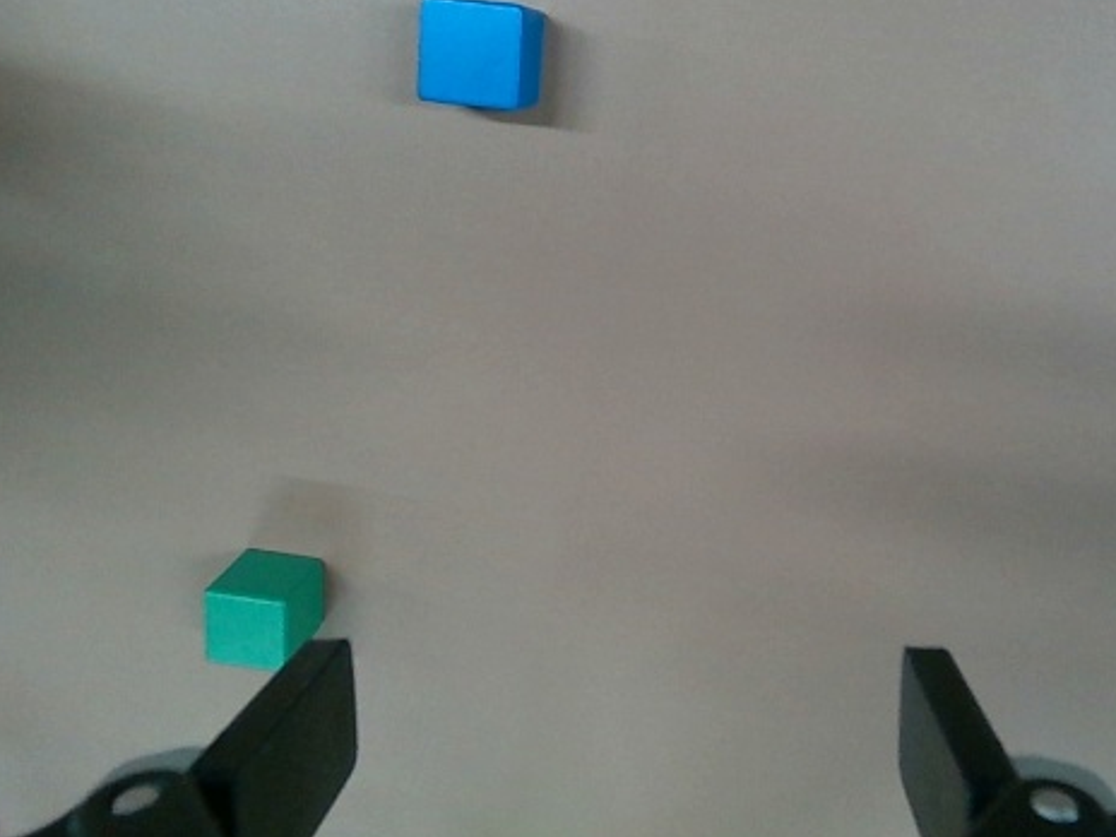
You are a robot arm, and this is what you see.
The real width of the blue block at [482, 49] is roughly 0.06 metres.
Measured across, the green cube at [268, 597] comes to 0.07 metres.
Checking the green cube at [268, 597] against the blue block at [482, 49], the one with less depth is the blue block.
